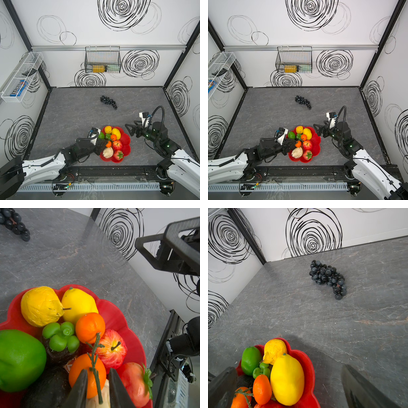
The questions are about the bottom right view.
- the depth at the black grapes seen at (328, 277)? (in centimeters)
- 38.2 cm
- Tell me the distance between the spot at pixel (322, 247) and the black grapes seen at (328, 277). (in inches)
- 11.7 in
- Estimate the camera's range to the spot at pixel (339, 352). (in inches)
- 10.6 in
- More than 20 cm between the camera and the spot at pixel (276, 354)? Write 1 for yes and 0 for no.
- 1
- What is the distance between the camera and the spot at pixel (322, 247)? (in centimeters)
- 60.0 cm
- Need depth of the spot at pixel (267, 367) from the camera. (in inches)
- 9.5 in
